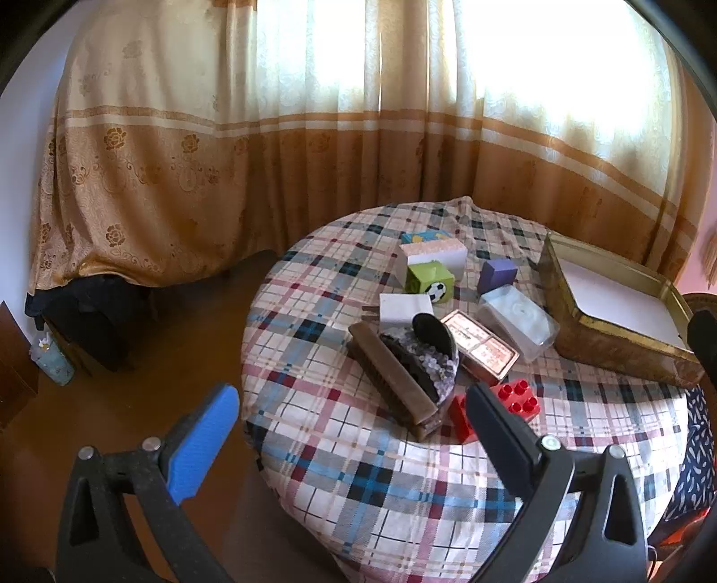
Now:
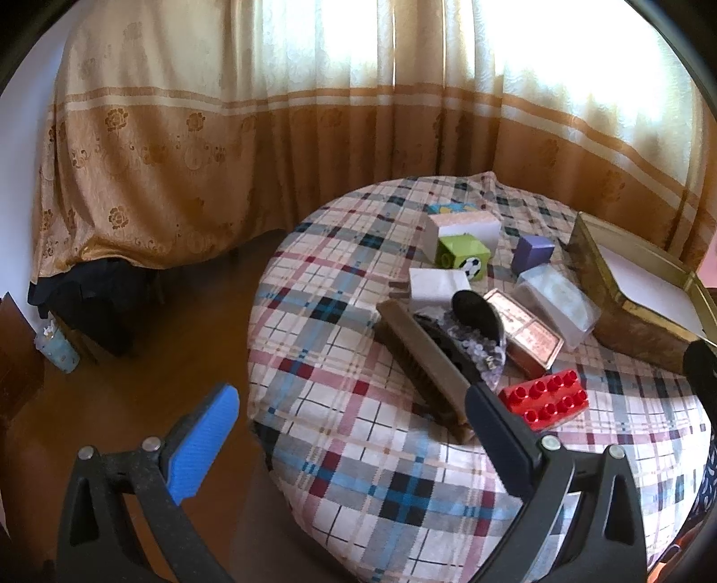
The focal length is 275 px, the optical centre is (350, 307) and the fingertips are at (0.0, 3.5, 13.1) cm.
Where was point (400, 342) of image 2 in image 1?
[367, 358]
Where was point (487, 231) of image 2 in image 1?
[453, 257]
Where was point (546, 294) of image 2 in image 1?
[505, 314]
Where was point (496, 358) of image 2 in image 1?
[448, 370]
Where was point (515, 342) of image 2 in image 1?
[470, 356]
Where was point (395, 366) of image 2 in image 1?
[364, 378]
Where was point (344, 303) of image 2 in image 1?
[323, 325]
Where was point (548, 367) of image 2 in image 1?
[501, 377]
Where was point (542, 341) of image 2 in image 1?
[496, 355]
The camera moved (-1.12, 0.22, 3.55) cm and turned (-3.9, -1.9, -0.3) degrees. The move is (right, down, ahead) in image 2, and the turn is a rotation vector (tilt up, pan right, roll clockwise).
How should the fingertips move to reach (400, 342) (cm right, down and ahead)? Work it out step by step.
Match in image 1: (367, 358)
Lens distortion: small
Without the rotation = (367, 358) rotated by (3.9, 1.9, 0.3) degrees = (376, 339)
Parallax in x = 376 − 400 = -24 px
Pixels from centre = 376 − 350 = 26 px
Depth = (focal length × move right − pixels from centre × move ahead) / parallax = (275 × (-1.12) − 26 × 3.55) / (-24) = (-308 − 92.3) / (-24) = -400.3 / (-24) = 16.7 cm
Right of the camera = (x − centre x) × depth / focal length = (400 − 350) × 16.7 / 275 = 3.0 cm
Down from the camera = (y − centre y) × depth / focal length = (342 − 307) × 16.7 / 275 = 2.1 cm
From the fingertips = (right, down, depth) − fingertips = (3.0, 2.1, 16.7) − (0.0, 3.5, 13.1) = (3.0, -1.4, 3.6) cm
Between the fingers? no
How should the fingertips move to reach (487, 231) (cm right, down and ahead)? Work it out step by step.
Match in image 1: (453, 257)
Lens distortion: too large to triangulate
Depth ≈ 23.7 cm
Right of the camera ≈ 13.3 cm
Down from the camera ≈ -7.4 cm
From the fingertips = (right, down, depth) − fingertips = (13.3, -7.4, 23.7) − (0.0, 3.5, 13.1) = (13.3, -10.9, 10.6) cm
Between the fingers? no
